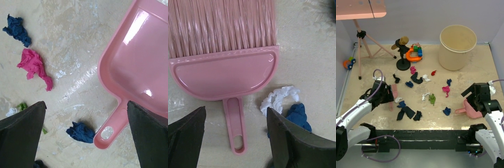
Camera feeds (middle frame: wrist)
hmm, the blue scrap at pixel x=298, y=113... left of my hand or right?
right

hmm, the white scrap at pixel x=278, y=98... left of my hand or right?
right

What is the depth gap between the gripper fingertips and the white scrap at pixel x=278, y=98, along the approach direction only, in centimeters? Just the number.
2.8

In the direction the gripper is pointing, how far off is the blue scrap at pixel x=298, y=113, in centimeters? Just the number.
1.8

